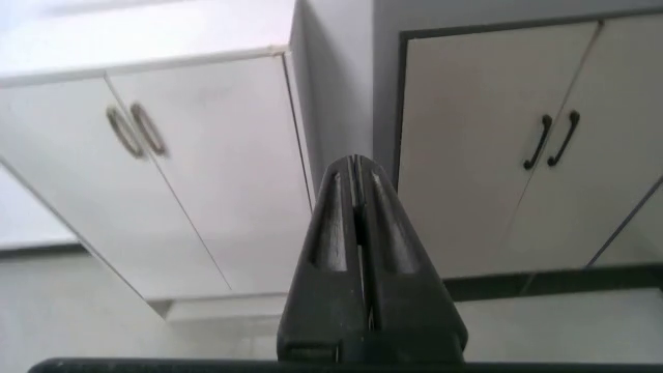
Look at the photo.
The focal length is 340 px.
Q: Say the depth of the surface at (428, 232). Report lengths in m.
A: 0.81 metres.
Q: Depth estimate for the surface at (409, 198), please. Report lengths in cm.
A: 71 centimetres.
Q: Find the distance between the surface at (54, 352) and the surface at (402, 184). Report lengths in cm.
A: 103 centimetres.
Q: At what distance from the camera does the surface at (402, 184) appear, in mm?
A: 675 millimetres.
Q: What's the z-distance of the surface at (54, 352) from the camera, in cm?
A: 91 centimetres.
